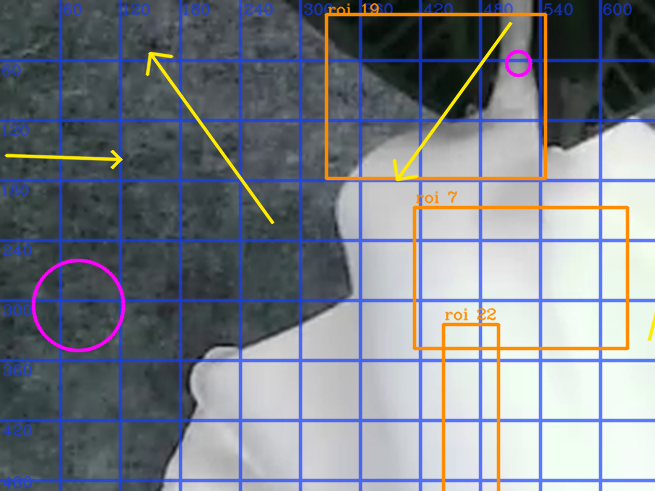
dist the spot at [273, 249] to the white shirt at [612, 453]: 7.1 centimeters
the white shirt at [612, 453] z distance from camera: 14.0 centimeters
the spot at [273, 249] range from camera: 18.6 centimeters
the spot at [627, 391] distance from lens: 14.3 centimeters
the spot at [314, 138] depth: 19.1 centimeters
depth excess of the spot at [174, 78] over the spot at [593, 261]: 5.1 centimeters
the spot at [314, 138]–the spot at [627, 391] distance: 7.4 centimeters
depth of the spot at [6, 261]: 19.5 centimeters
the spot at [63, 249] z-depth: 19.3 centimeters
